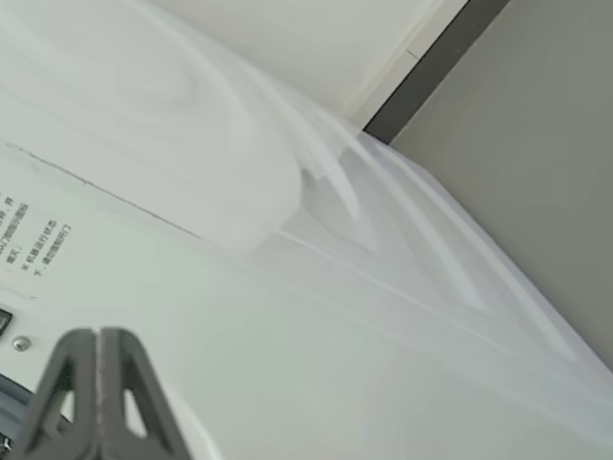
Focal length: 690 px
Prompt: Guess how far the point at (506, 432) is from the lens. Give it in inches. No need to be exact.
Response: 17

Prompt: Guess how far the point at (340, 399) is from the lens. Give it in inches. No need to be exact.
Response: 15

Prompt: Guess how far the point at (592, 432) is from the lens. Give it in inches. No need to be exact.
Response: 18

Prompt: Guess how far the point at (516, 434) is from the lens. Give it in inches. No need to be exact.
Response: 17

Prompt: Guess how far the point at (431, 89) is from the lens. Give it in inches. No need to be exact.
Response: 40

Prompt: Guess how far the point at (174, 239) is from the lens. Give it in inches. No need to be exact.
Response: 12

